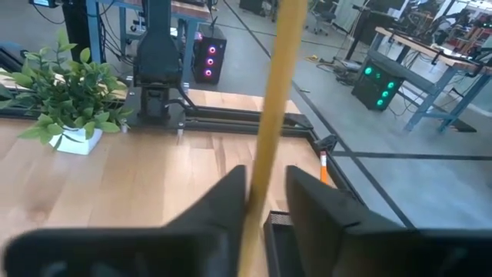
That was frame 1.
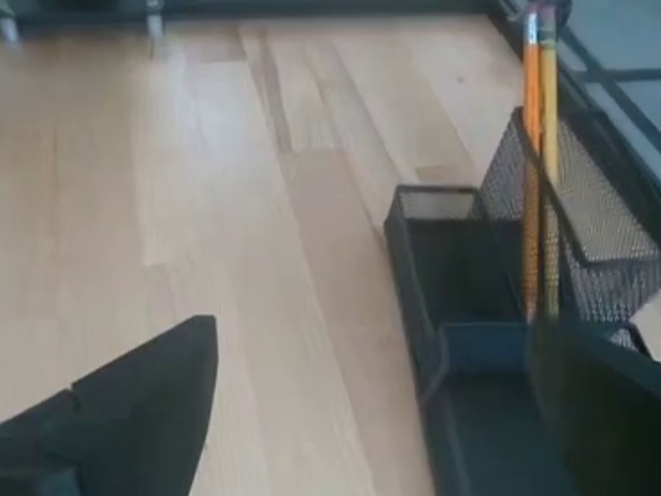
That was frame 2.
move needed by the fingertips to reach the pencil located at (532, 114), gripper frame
Right: 93 mm, up: 18 mm, forward: 204 mm.

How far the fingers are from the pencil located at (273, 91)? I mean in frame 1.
Approx. 48 mm.

